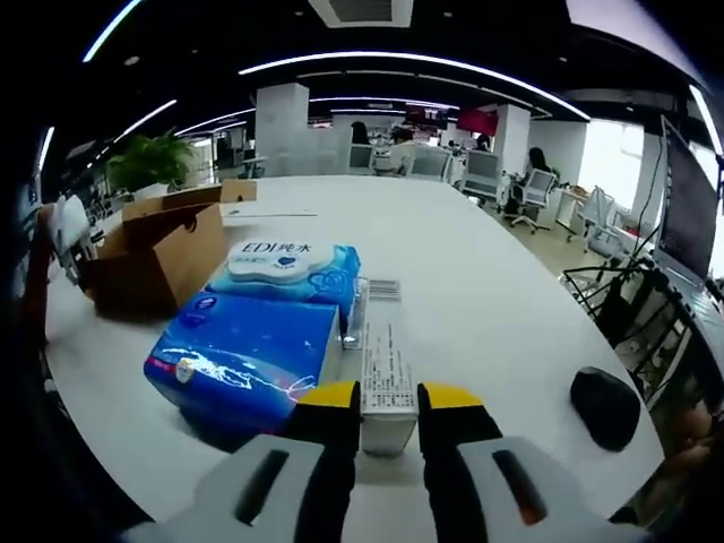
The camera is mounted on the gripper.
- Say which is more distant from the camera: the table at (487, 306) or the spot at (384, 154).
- The spot at (384, 154)
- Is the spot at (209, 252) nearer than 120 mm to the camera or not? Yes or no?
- No
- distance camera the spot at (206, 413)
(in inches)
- 4 in
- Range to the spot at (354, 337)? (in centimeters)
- 21 cm
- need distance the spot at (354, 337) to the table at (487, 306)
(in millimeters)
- 166 mm
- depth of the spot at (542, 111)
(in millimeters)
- 3513 mm
